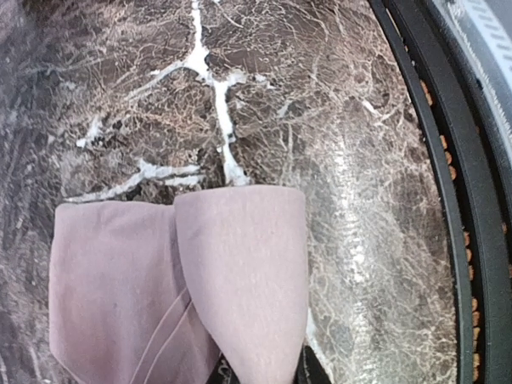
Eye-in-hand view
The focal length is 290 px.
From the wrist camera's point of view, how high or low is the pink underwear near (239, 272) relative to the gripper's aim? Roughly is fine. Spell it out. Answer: up by four centimetres
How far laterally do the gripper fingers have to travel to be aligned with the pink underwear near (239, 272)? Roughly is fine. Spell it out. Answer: left by one centimetre
